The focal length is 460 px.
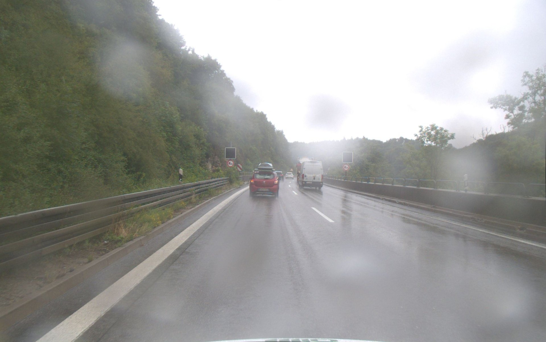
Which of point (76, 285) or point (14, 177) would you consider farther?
point (14, 177)

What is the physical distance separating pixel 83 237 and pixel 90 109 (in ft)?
22.2

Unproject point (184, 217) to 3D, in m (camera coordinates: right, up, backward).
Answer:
(-2.87, -1.45, -14.15)

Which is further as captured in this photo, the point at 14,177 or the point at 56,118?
the point at 56,118

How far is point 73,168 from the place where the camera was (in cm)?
1174

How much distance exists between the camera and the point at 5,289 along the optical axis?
5.36 metres

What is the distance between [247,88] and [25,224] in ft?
134

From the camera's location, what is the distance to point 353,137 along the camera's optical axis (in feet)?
157

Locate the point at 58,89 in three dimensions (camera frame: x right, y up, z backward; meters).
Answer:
(-6.14, 2.10, -12.85)

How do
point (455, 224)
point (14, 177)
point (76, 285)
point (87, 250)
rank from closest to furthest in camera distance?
point (76, 285) < point (87, 250) < point (14, 177) < point (455, 224)

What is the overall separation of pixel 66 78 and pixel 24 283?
927cm

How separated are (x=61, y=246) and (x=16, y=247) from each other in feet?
4.36

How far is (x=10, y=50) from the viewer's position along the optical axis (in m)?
12.4

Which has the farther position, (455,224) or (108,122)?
(455,224)

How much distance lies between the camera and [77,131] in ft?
36.7

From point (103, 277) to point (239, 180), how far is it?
124 feet

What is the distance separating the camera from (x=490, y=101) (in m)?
35.7

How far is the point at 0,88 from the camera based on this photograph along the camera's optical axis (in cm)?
1001

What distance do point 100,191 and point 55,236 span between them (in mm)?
6808

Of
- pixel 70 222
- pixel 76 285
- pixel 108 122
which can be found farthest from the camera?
pixel 108 122

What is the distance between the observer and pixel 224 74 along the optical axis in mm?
45743

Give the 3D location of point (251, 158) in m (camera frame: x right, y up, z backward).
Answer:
(-2.63, 0.95, -46.84)

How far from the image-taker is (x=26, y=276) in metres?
5.94
